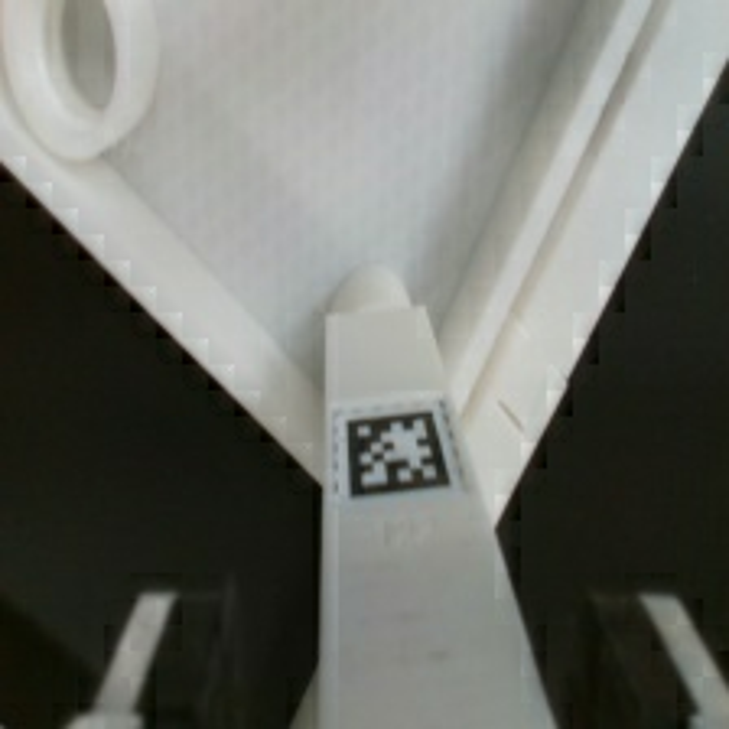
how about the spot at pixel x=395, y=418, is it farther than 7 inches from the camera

no

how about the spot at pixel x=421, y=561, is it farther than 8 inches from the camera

no

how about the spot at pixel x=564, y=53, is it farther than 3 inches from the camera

yes

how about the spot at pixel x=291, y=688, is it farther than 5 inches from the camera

yes

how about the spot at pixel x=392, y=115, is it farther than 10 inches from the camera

no

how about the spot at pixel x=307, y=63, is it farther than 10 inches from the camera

no

